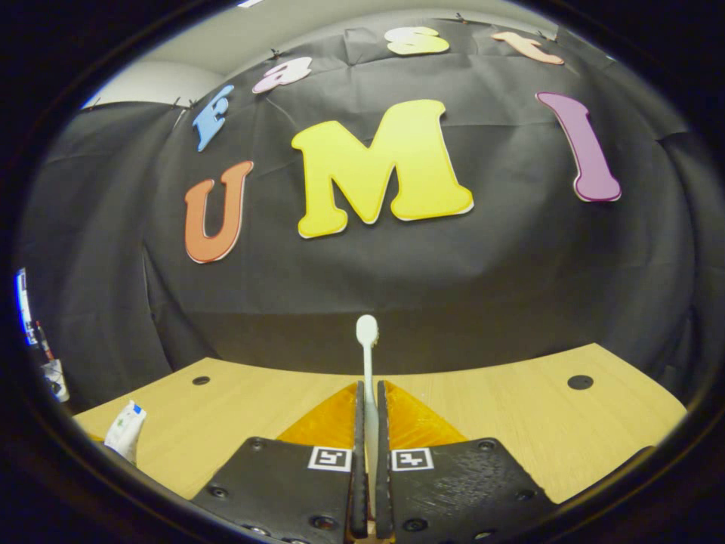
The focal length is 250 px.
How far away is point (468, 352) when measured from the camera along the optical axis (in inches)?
16.67

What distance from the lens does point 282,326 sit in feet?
1.668

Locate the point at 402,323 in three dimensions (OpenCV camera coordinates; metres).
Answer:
(0.076, 0.111, 0.444)

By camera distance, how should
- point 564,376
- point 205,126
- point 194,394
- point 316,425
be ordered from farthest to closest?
point 205,126, point 194,394, point 564,376, point 316,425

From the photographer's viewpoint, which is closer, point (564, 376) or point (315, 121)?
point (564, 376)

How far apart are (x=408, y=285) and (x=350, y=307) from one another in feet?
0.399

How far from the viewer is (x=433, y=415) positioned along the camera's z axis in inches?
3.82

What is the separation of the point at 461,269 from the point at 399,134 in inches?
12.87

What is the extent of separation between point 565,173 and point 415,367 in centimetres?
54.2

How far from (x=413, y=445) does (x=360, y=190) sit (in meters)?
0.455

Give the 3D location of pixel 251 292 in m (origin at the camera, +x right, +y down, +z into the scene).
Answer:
(-0.260, 0.053, 0.521)

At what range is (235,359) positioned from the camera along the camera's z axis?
1.900 feet

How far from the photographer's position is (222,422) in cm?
30.6

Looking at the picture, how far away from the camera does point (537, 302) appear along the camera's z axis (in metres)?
0.366

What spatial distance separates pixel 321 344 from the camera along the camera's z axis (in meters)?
0.496

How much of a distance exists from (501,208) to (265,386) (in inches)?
25.00

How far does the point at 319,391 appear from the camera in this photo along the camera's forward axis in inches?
17.09

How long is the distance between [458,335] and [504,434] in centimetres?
23.6

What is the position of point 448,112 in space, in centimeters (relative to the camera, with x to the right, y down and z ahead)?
(16.9, -37.8, 37.3)

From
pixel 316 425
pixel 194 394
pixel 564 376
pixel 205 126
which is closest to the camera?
pixel 316 425

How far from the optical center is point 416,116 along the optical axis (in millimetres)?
396

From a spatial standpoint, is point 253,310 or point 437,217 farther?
point 253,310
